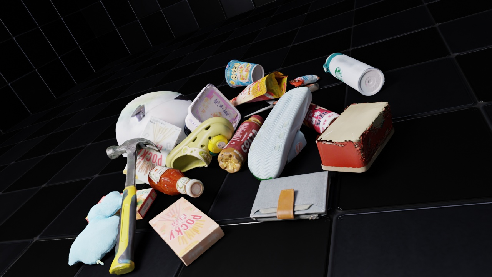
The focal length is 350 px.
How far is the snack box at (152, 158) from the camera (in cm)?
86.7
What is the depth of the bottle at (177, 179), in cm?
75.8
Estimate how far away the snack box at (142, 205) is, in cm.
81.9
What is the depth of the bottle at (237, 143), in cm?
82.8
